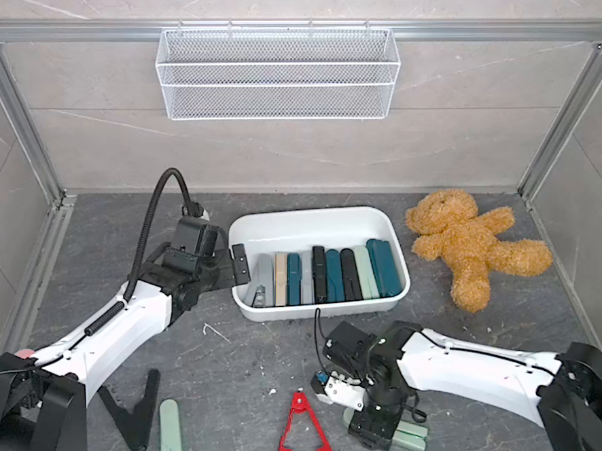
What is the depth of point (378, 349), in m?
0.643
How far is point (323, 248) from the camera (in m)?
1.083
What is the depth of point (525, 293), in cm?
105.2
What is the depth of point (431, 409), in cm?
89.0
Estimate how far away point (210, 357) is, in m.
0.954
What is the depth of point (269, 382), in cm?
92.1
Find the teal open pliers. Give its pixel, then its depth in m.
(332, 257), 1.067 m
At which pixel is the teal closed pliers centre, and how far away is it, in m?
(293, 290), 1.008 m
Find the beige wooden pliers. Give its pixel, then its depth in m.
(280, 258), 1.059 m
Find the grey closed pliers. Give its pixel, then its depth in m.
(307, 262), 1.050 m
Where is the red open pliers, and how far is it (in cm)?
(299, 403), 87.3 cm
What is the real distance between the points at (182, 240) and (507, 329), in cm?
69.6
